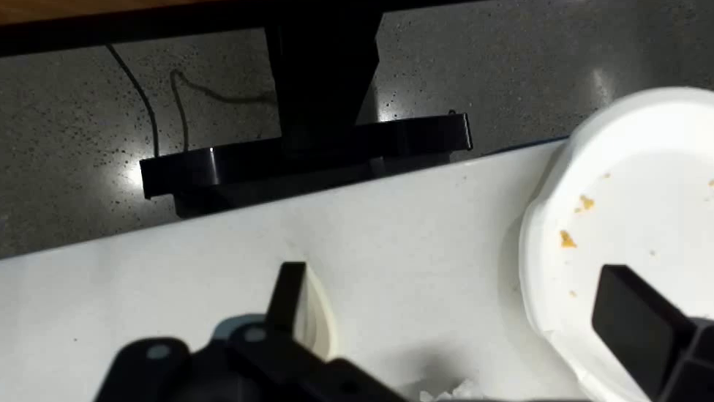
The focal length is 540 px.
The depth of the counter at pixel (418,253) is 0.231 metres.
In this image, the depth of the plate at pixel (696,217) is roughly 0.244 metres.
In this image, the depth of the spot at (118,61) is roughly 1.117 metres.
